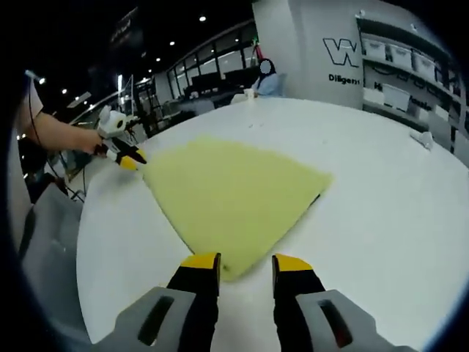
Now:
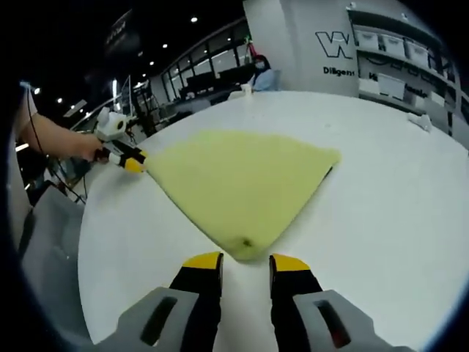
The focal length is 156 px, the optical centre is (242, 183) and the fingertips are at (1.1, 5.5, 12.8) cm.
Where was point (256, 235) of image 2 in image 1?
[236, 259]
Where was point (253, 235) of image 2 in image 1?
[233, 259]
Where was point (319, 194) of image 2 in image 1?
[308, 217]
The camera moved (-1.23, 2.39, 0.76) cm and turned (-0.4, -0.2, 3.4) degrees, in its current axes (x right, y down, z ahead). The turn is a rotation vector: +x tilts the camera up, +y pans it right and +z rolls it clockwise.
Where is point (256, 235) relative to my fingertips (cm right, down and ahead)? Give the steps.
In image 1: (236, 259)
Lens distortion: too large to triangulate
Estimated depth ~ 13.6 cm
Right of the camera ~ 1.2 cm
Down from the camera ~ 4.8 cm
From the fingertips = (right, down, depth) - fingertips = (1.2, 4.8, 13.6) - (1.1, 5.5, 12.8) = (0.1, -0.7, 0.8) cm
Between the fingers? maybe
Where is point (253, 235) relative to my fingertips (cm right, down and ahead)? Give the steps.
In image 1: (233, 259)
Lens distortion: too large to triangulate
Estimated depth ~ 13.6 cm
Right of the camera ~ 1.0 cm
Down from the camera ~ 4.8 cm
From the fingertips = (right, down, depth) - fingertips = (1.0, 4.8, 13.6) - (1.1, 5.5, 12.8) = (-0.1, -0.7, 0.8) cm
Between the fingers? maybe
